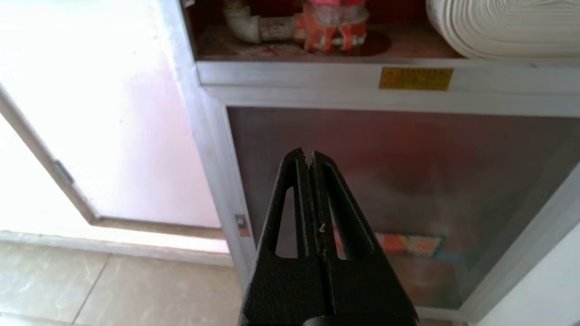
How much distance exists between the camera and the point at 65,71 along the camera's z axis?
2.572 ft

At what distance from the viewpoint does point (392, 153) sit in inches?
21.79

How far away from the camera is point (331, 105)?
0.50 meters

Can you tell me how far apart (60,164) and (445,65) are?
44.24 inches

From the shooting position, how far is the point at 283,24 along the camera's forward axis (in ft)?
1.65

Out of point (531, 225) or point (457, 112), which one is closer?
point (457, 112)

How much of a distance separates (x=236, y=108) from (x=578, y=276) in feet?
2.17

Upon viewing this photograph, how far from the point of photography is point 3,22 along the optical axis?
0.71 m

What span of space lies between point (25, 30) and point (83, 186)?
551mm

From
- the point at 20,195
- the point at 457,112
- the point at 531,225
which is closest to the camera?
the point at 457,112

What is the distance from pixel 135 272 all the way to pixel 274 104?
3.595 feet

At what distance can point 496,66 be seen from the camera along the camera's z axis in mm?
430

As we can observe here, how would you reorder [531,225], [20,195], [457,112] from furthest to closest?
[20,195]
[531,225]
[457,112]

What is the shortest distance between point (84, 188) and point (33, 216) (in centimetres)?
32.4

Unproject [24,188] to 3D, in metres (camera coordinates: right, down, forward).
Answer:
(-0.919, 0.090, 1.110)

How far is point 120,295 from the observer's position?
3.971 ft

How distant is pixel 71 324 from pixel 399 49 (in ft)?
4.46

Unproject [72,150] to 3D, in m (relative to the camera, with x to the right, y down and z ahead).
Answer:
(-0.662, -0.039, 0.984)

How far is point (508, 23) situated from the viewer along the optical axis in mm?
419

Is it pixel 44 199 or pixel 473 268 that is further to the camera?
pixel 44 199

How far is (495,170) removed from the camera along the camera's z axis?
55.2 cm

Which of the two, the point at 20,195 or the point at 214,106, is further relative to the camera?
the point at 20,195

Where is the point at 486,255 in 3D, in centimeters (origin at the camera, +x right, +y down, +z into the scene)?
(41.8, 19.6, 71.5)
